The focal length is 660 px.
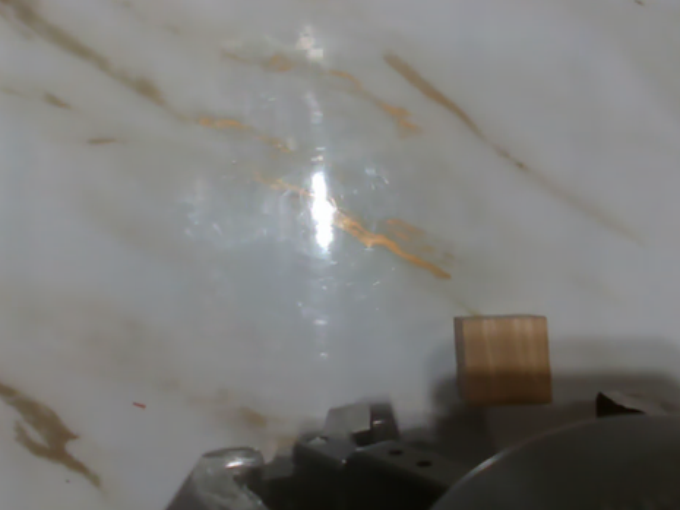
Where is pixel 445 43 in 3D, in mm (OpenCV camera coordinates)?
(43, -86, 267)

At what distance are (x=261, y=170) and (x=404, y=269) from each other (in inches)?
2.76

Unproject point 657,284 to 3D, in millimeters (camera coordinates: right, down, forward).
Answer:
(125, 12, 257)

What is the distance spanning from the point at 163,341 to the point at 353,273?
80 millimetres

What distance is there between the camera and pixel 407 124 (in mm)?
266

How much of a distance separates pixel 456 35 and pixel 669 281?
0.129 meters

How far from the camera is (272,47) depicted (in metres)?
0.271

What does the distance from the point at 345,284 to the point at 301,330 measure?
0.083 feet

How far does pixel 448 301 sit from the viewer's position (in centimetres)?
26.0

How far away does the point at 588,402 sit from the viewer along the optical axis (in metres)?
0.255

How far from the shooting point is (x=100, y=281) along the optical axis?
0.268 metres

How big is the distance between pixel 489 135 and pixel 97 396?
0.612 feet

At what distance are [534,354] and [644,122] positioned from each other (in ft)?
0.354

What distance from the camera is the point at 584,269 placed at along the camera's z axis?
259 mm

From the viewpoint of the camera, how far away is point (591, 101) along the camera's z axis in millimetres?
263

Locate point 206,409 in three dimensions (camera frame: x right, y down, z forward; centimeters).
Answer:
(-5.2, 6.1, 26.2)

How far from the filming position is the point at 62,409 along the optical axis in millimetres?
265

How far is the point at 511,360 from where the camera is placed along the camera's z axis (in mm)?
230
